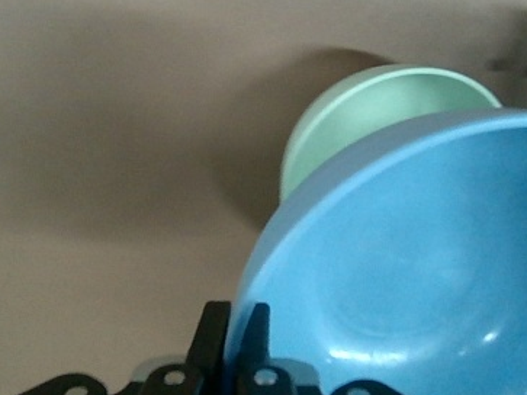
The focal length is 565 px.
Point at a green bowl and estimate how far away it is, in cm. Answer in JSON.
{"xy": [375, 101], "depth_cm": 32.7}
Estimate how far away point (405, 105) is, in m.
0.330
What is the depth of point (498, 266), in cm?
18.8
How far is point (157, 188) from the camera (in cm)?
34.0
